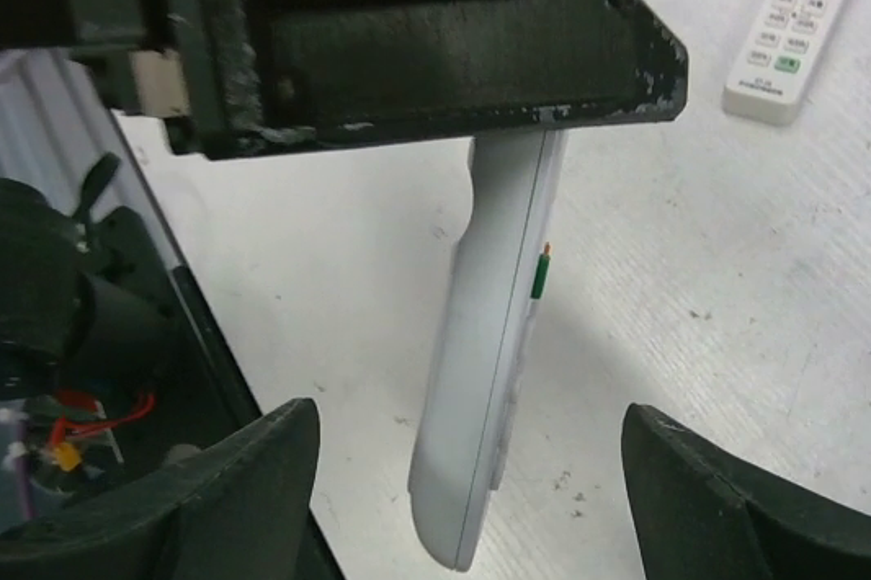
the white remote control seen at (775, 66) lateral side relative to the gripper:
right
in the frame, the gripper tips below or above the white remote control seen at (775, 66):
below
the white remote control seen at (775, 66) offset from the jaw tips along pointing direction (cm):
21.2
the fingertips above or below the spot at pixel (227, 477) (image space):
above
